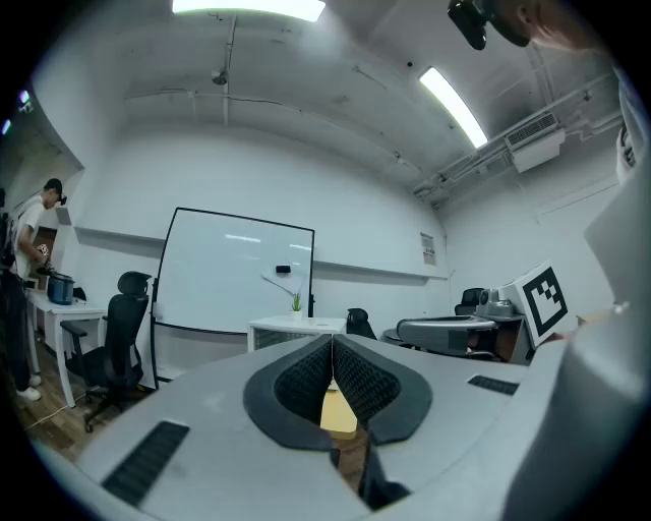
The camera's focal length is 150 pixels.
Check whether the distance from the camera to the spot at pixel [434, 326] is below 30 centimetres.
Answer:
yes
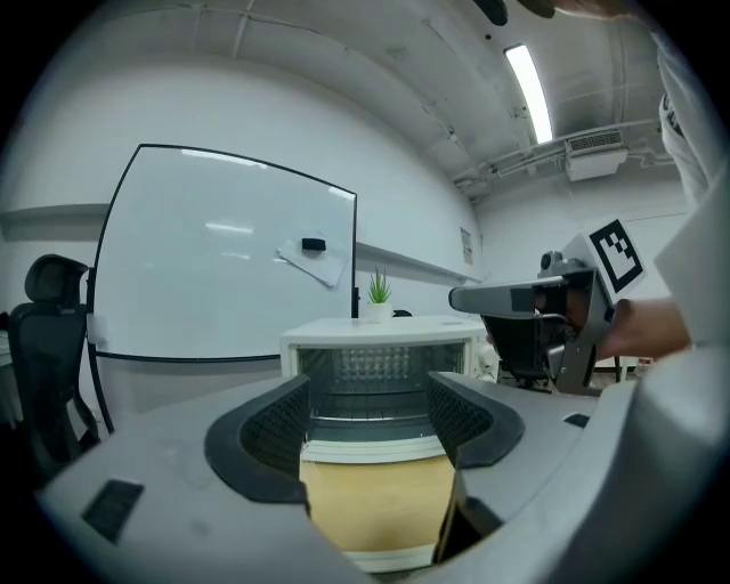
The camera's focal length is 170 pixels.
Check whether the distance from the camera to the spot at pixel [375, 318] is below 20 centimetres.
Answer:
no
